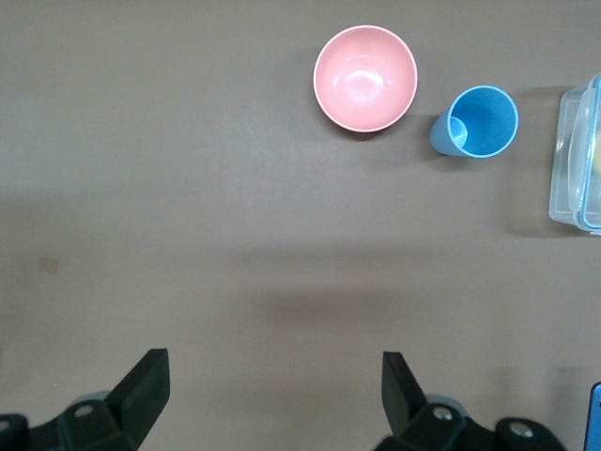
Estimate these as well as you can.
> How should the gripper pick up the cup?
Grip it gently by the rim or sides so that it doesn't tip over or get squashed.
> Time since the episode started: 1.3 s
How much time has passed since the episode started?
1.3 seconds
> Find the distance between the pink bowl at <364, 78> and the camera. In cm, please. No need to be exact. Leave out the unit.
51
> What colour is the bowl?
The bowl is pink.
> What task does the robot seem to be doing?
The gripper is open over a surface with a few kitchen items, perhaps about to pick one up, but the exact task isn't clear.
